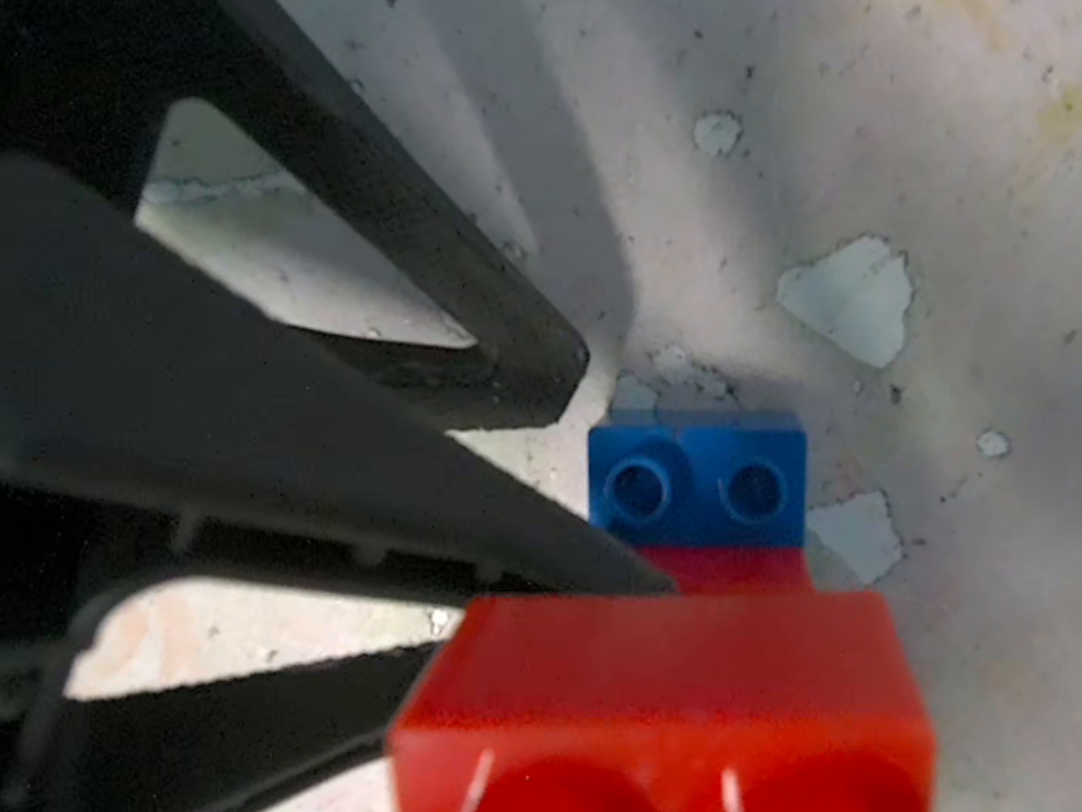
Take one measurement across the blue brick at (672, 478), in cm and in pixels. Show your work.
Real size ~ 3.1 cm
Opposite edges: (589, 477), (806, 480)
Apparent size = sqrt((806 - 589)**2 + (480 - 477)**2) = 217 px
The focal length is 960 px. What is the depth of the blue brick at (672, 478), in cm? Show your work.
Distance from the camera = focal length * real size / apparent size = 960 * 3.1 / 217 = 13.7 cm
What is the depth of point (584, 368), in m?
0.142
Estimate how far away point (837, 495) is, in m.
0.156
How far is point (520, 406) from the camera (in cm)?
14.2
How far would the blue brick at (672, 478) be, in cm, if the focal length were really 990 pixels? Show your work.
Distance from the camera = focal length * real size / apparent size = 990 * 3.1 / 217 = 14.1 cm
